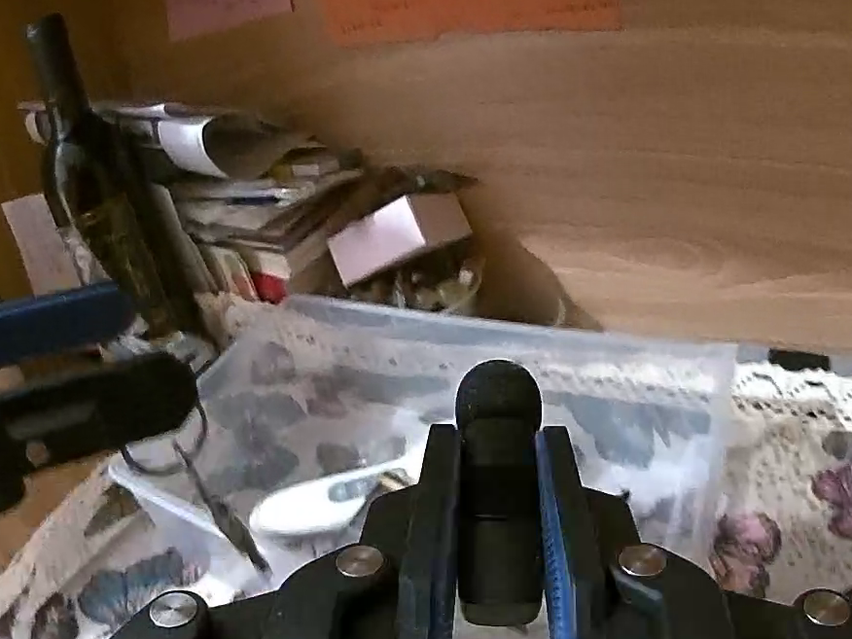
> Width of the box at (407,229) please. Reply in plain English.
To fit around the box at (407,229), the fingers should spread 3.7 cm.
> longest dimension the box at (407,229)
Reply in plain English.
At its longest, the box at (407,229) measures roughly 9.3 cm.
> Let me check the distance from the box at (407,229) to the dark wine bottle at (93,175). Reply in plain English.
The direct distance between the box at (407,229) and the dark wine bottle at (93,175) works out to 20.7 cm.
